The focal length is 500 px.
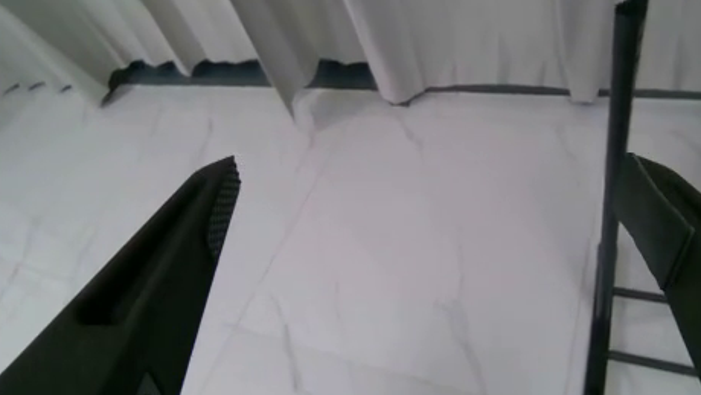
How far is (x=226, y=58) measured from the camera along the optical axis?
1985 mm

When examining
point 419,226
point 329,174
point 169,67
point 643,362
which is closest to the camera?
point 643,362

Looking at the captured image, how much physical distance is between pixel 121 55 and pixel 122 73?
10.5 centimetres

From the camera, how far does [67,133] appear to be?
219.5 cm

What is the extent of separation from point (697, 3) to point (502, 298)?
856 millimetres

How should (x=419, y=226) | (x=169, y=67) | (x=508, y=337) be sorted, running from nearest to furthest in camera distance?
(x=508, y=337), (x=419, y=226), (x=169, y=67)

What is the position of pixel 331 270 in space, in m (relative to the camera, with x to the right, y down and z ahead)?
(-0.045, 0.193, 1.324)

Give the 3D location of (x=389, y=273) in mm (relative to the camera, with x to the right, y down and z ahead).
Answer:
(103, 194, 1262)

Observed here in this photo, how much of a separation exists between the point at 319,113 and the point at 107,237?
80.8 centimetres

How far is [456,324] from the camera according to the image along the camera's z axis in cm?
112.4

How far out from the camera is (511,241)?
120.4 centimetres

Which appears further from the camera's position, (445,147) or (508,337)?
(445,147)

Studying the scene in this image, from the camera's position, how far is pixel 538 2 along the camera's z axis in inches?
49.77

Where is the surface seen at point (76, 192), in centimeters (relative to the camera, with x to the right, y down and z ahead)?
(-99.9, -1.7, 190.2)

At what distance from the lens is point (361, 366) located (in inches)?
44.57

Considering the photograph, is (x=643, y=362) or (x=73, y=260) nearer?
(x=643, y=362)

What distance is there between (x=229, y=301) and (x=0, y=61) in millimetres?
1989

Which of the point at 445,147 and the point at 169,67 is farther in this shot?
the point at 169,67

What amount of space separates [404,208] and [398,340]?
381mm

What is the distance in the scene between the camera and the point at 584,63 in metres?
1.310

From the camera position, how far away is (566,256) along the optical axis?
3.723 ft

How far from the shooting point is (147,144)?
1.963 meters

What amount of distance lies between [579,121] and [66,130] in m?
2.059
